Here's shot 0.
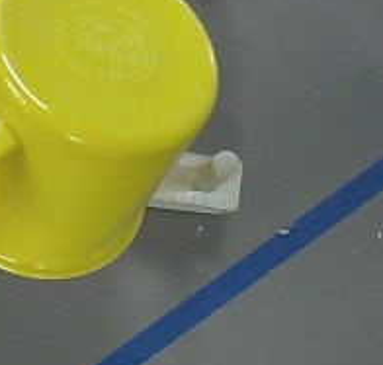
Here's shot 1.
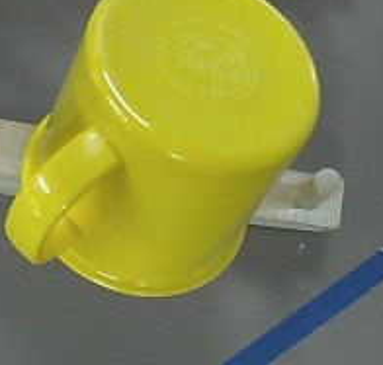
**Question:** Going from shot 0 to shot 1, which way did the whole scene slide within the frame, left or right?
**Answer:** right

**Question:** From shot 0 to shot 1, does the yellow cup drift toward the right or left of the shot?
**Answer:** right

